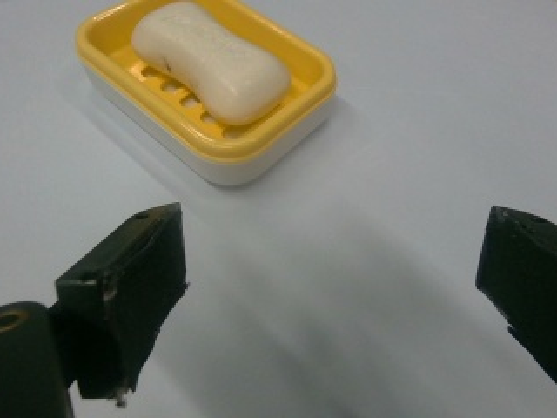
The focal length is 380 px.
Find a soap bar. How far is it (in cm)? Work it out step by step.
Position in the image: (234, 74)
Edge pixels: (189, 86), (232, 33)
Apparent size = √((232 - 189)² + (86 - 33)²) = 68 px
Real size ≈ 3.7 cm
Depth = focal length × real size / apparent size = 380 × 3.7 / 68 = 20.7 cm
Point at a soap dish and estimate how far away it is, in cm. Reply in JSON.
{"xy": [225, 152], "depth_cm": 17.2}
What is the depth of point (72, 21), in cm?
26.2
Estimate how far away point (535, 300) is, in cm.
7.9
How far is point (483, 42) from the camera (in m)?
0.292
